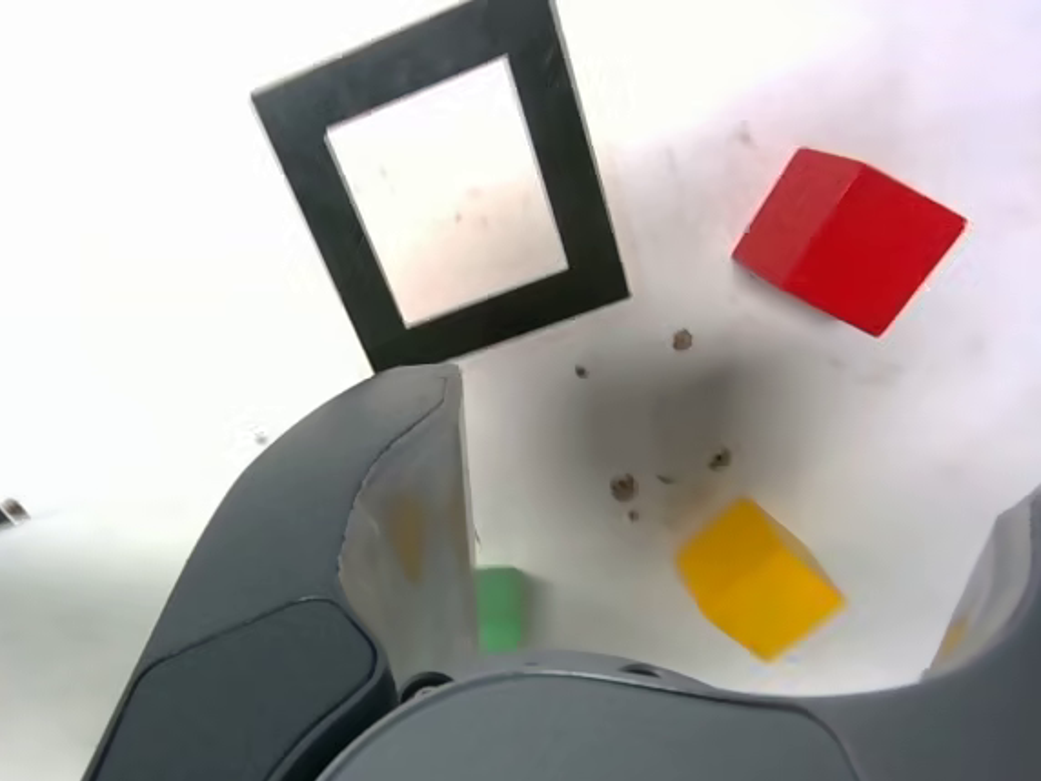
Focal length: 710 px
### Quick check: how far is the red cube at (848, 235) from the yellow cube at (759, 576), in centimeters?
12.8 centimeters

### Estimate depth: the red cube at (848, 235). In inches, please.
8.1 inches

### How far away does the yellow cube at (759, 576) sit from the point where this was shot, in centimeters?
26.8 centimeters

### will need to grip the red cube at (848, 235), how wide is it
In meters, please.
0.055 meters

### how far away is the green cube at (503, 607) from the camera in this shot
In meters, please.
0.294 meters

